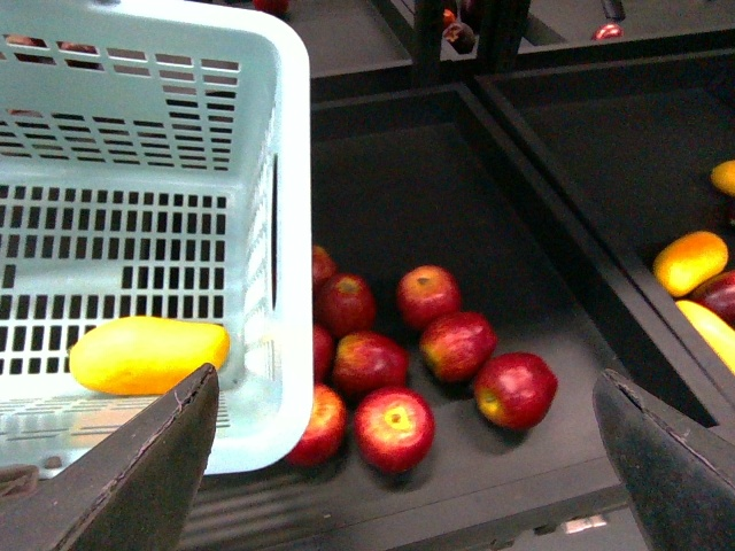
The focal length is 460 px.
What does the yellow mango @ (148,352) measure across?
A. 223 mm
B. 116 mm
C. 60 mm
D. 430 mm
C

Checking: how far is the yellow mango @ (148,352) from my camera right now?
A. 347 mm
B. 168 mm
A

